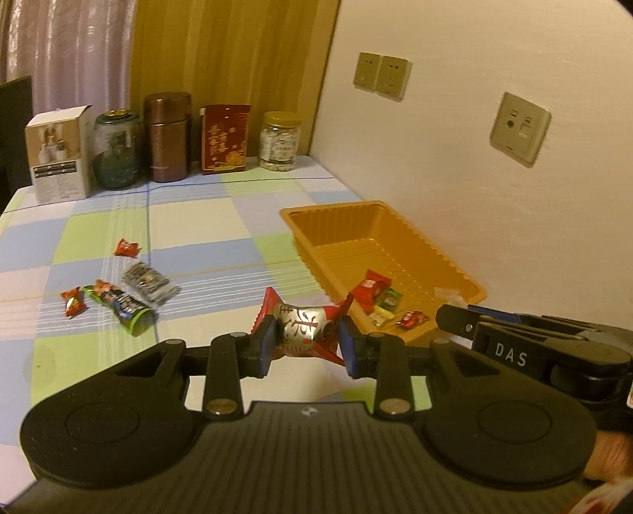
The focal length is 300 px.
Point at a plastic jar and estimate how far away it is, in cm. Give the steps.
Location: (279, 142)
Edge pixels: (259, 139), (298, 143)
Size in pixels = sqrt((298 - 259)^2 + (143 - 139)^2) = 39 px
Real size ≈ 9.7 cm
Distance = focal length * real size / size in pixels = 300 * 9.7 / 39 = 74.6 cm
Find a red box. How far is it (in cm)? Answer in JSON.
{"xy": [226, 138], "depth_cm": 61.7}
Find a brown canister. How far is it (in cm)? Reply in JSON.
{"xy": [168, 137], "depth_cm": 54.7}
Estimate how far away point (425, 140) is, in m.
0.488
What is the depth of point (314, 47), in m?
0.648
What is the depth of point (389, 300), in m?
0.395
